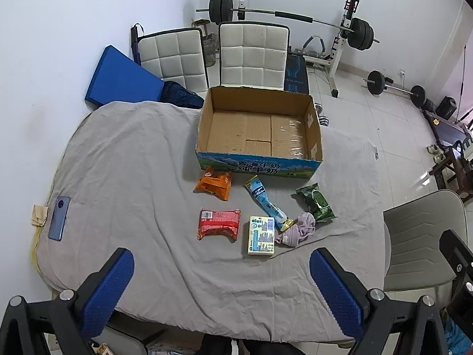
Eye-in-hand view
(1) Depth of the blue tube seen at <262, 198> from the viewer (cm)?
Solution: That's 55.3 cm.
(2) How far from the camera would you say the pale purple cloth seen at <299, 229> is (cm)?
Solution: Looks like 49.3 cm.
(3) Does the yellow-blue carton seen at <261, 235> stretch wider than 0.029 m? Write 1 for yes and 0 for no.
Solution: 1
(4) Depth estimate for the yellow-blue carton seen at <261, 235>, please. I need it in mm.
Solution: It's roughly 491 mm from the lens.
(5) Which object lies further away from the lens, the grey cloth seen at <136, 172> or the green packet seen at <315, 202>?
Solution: The grey cloth lies farther out.
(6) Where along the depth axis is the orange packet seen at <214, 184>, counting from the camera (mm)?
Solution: 567 mm from the camera.
